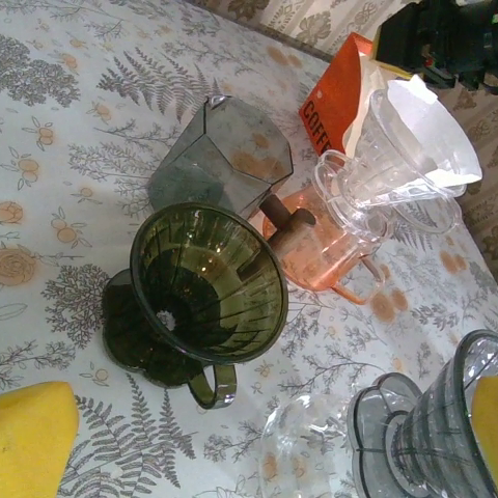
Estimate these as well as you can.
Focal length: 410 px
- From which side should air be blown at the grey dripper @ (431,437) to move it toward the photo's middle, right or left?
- right
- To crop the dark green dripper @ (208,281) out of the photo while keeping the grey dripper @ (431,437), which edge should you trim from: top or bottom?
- top
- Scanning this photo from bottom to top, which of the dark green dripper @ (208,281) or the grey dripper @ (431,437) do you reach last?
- the dark green dripper
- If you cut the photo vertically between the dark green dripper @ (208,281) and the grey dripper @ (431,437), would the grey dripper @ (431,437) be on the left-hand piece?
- no
